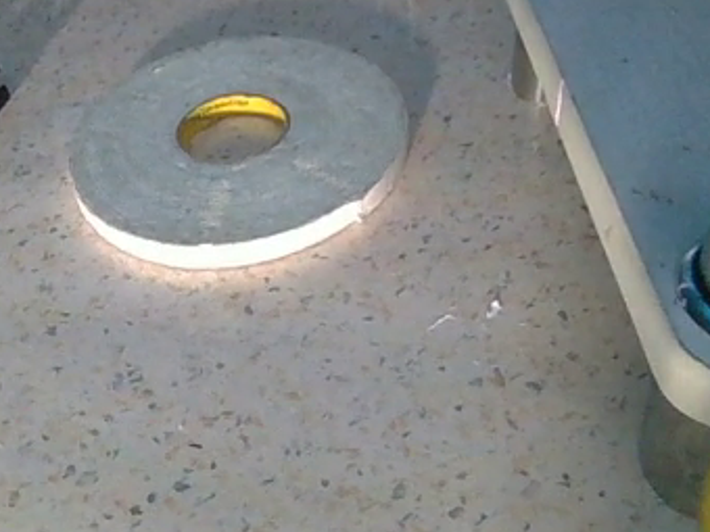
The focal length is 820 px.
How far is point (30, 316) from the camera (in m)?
0.251
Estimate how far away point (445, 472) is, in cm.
19.6
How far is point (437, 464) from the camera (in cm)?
19.8
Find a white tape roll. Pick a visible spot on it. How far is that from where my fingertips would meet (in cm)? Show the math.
Where the fingertips would meet: at (292, 487), depth ≈ 9.3 cm
White tape roll: at (172, 209), depth ≈ 26.5 cm
Forward = object depth − fingertip depth = 26.5 − 9.3 = 17.2 cm
Right of the fingertips ≈ -3.7 cm
Down from the fingertips ≈ -2.7 cm
Straight-line distance = √(forward² + right² + down²) = √(17.2² + (-3.7)² + (-2.7)²) = 17.8 cm
